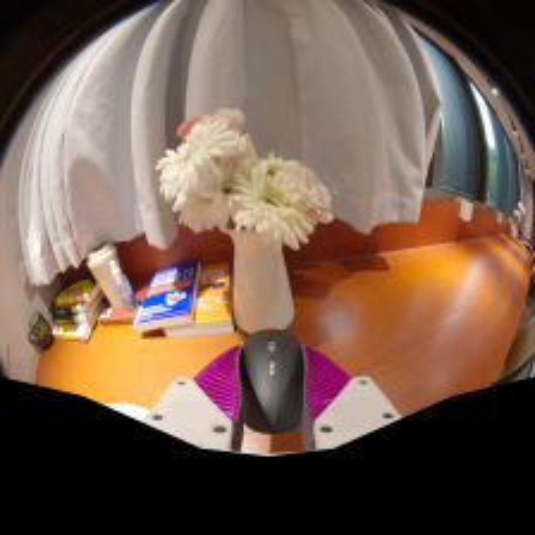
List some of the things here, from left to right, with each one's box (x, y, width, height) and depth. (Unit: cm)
1. white bottle: [110, 260, 26, 50]; 40.1 cm
2. blue book: [134, 260, 67, 72]; 43.1 cm
3. yellow book: [165, 263, 69, 74]; 40.5 cm
4. pink flower: [177, 117, 24, 24]; 23.7 cm
5. white vase: [229, 232, 65, 102]; 35.8 cm
6. white flower: [232, 160, 83, 88]; 23.2 cm

